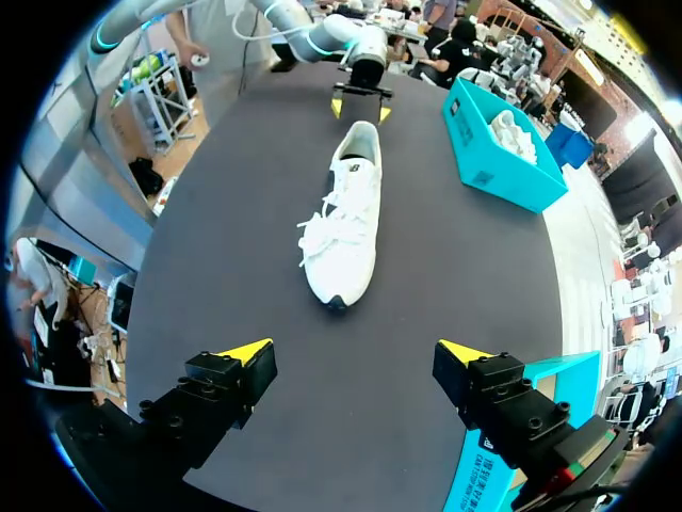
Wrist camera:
<question>Estimate depth: the point at (487, 268). Reply in plain English.</question>
<answer>Along the camera's viewing axis, the point at (487, 268) is 396 mm out.</answer>
<question>distance camera the point at (502, 97)
Reply in plain English.</question>
<answer>The estimated depth of the point at (502, 97) from the camera is 2350 mm.</answer>
<question>is the camera less than 250 mm away from the point at (247, 109)
Reply YES or NO.</question>
<answer>NO</answer>
<question>Which has the lower depth value, the point at (367, 331) or the point at (184, 137)? Reply in plain English.</question>
<answer>Between the point at (367, 331) and the point at (184, 137), the one that comes first in depth is the point at (367, 331).</answer>
<question>Find the distance between the point at (421, 364) and the camera. Reply in plain English.</question>
<answer>The point at (421, 364) has a depth from the camera of 316 mm.</answer>
<question>The point at (279, 155) is how far from the point at (184, 137)? Reply in plain English.</question>
<answer>The distance of the point at (184, 137) from the point at (279, 155) is about 1796 mm.</answer>
<question>Estimate the distance from the camera to the point at (279, 155). Reply in plain English.</question>
<answer>Seen from the camera, the point at (279, 155) lies at a depth of 411 mm.</answer>
